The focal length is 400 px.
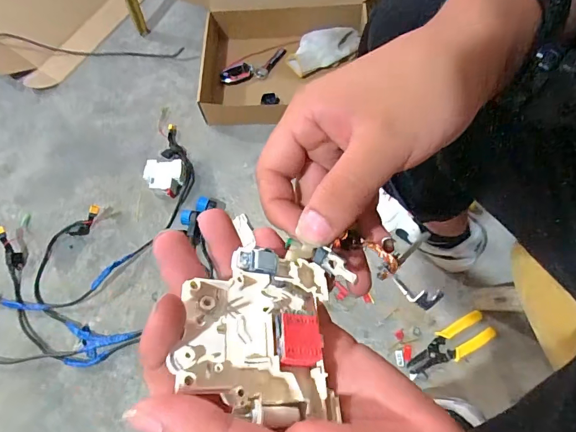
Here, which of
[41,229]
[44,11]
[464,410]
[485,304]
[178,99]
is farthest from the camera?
[44,11]

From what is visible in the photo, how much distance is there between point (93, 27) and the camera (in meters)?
1.019

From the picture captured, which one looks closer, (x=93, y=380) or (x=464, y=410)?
(x=464, y=410)

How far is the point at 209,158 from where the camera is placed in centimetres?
86.7

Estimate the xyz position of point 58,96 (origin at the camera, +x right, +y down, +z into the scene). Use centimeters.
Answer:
(-53.4, -27.8, 92.3)

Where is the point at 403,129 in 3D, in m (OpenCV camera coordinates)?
(0.051, -0.038, 0.175)

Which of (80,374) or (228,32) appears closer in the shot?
(80,374)

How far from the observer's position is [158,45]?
1.010m

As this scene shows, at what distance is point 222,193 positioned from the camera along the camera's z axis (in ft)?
2.716

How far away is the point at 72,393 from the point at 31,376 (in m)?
0.100

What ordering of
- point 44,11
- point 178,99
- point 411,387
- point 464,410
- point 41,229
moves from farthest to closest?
point 44,11
point 178,99
point 41,229
point 464,410
point 411,387

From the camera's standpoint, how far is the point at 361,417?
0.531ft

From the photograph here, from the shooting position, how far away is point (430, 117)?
176 millimetres

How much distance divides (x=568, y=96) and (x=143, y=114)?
0.807 m

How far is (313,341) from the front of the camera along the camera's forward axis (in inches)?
6.61

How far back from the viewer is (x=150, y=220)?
0.820 meters

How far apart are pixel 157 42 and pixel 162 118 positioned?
25.5cm

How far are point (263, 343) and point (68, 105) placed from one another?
925mm

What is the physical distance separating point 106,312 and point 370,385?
702mm

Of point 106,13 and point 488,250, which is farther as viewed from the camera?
point 106,13

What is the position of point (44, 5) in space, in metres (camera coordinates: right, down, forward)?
(-0.831, -0.718, 1.351)

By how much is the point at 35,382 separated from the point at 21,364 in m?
0.054

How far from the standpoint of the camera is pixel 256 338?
0.562 ft
